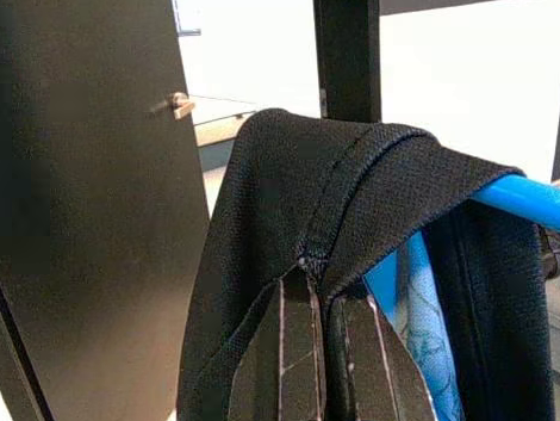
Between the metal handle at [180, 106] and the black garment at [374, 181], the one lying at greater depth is the metal handle.
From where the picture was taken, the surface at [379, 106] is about 103.1 centimetres away.
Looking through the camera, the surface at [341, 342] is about 7.8 centimetres away.
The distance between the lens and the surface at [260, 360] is 7.7 centimetres.
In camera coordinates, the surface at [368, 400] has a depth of 6.8 centimetres.
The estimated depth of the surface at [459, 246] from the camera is 10.7 centimetres.
